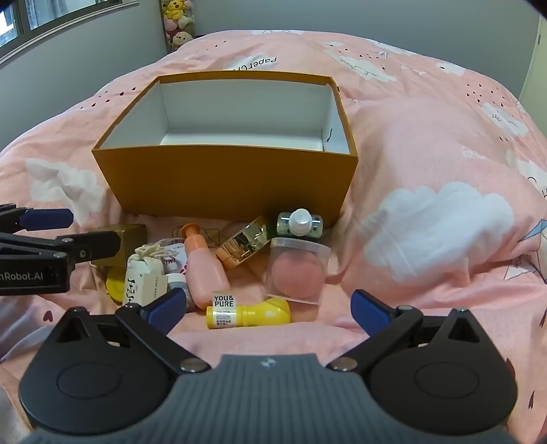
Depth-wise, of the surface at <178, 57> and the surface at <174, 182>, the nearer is the surface at <174, 182>.
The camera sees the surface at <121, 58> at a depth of 130.6 cm.
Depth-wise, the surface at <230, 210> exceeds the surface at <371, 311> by 19.5 cm.
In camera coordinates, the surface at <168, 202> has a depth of 29.9 cm.
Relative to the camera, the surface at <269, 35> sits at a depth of 66.7 cm.
